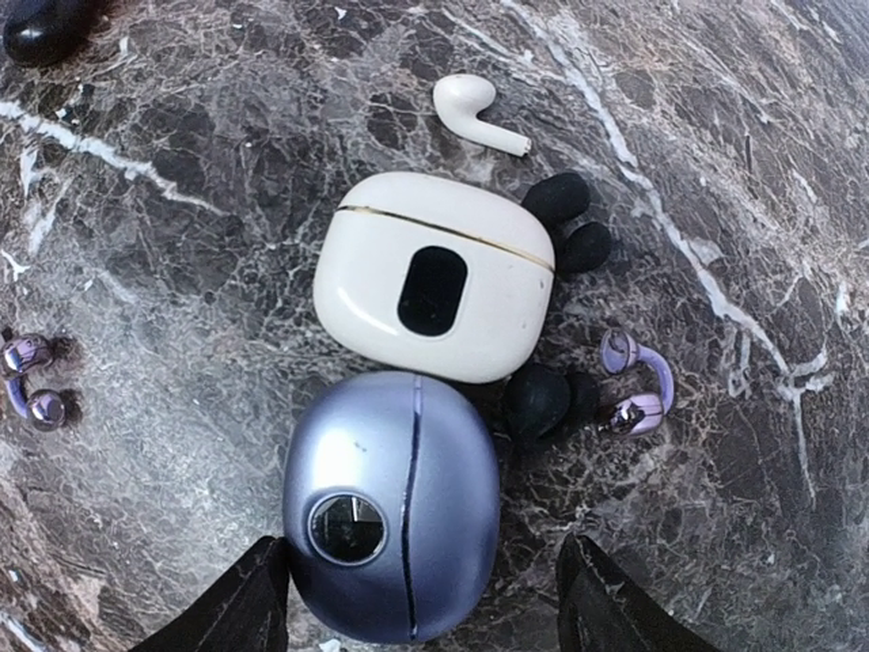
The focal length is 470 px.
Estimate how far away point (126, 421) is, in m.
0.110
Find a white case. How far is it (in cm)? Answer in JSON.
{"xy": [435, 294], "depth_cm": 9.5}
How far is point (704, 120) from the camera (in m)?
0.132
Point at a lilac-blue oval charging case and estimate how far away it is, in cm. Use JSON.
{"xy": [395, 504], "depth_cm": 8.3}
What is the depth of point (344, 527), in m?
0.083
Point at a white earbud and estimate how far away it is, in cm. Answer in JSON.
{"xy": [479, 107], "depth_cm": 11.7}
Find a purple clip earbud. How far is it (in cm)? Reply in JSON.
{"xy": [645, 409], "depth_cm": 10.3}
